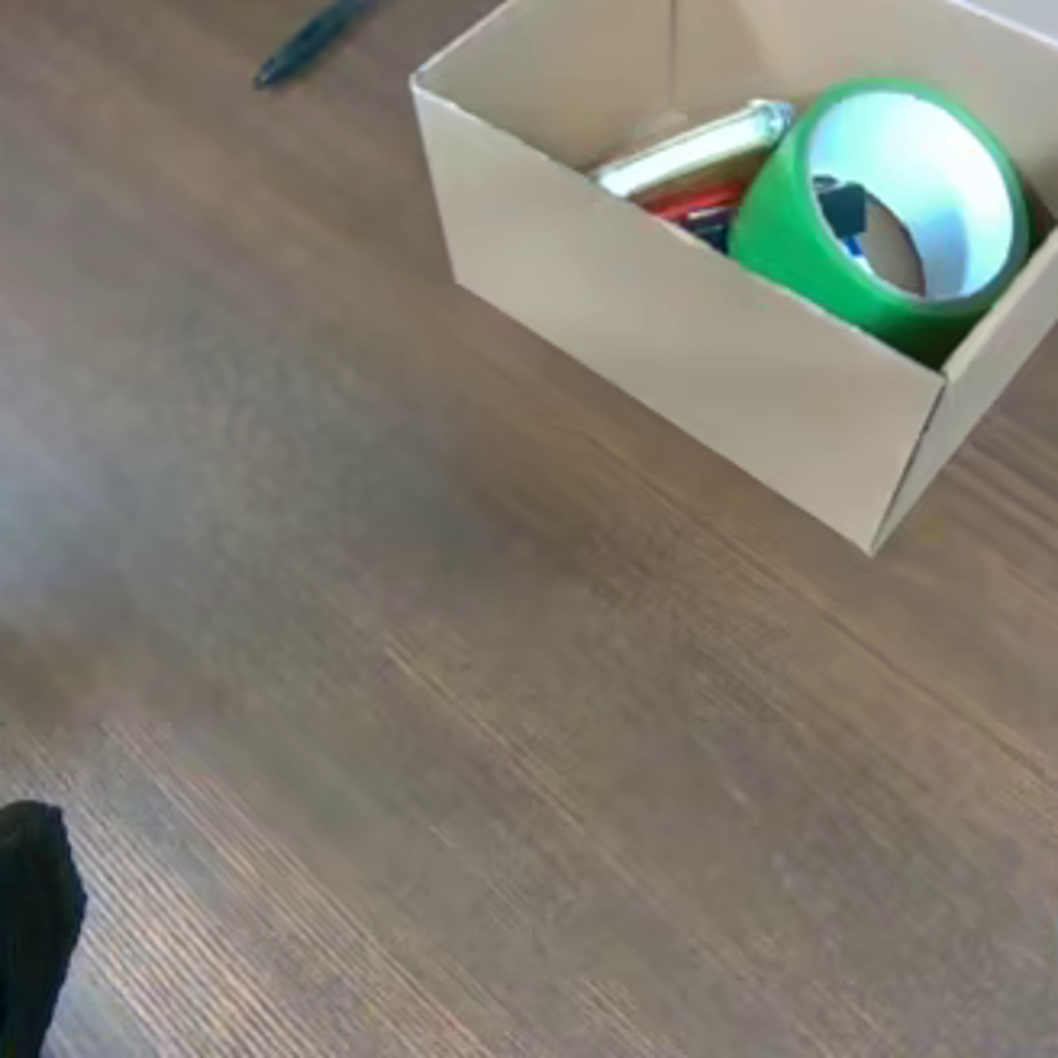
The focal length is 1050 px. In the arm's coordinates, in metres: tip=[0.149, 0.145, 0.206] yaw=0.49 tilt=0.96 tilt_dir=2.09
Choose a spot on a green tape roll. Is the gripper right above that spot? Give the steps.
Green tape roll: at (882, 137)
Going straight down, the gripper lands at: (609, 1011)
Gap right in the picture: about 0.099 m
Gap up in the picture: about 0.271 m
Picture right, in the arm's axes = (cos(yaw), sin(yaw)) = (cos(0.49), sin(0.49)) = (0.882, 0.471)
Picture up, in the arm's axes = (-sin(yaw), cos(yaw)) = (-0.471, 0.882)
Move = gap right * picture right + gap up * picture up = 0.099 * (0.882, 0.471) + 0.271 * (-0.471, 0.882) = (-0.040, 0.286) m
Target = tip + move = (0.149, 0.145) + (-0.040, 0.286) = (0.109, 0.431) m
Length of the move = sqrt((-0.040)^2 + 0.286^2) = 0.289 m
Lined up (within 0.02 m)? 0.289 >= 0.02, so no
